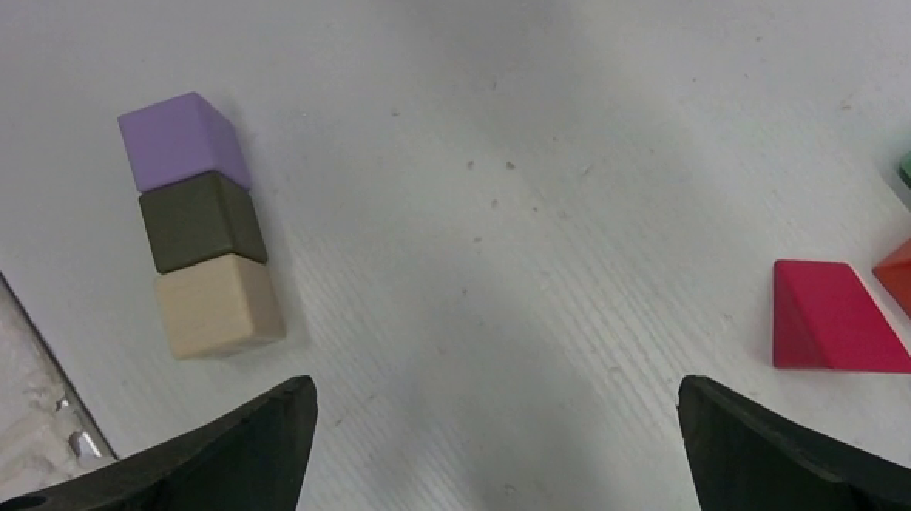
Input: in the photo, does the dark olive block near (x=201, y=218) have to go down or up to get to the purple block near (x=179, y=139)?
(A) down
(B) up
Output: B
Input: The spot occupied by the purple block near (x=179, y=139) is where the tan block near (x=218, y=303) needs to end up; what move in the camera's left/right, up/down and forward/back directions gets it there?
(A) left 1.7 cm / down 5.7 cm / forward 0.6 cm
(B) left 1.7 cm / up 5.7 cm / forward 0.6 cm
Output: B
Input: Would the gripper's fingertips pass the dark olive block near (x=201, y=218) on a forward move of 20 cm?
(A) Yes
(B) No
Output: A
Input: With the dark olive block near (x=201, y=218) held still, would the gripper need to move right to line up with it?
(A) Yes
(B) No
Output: B
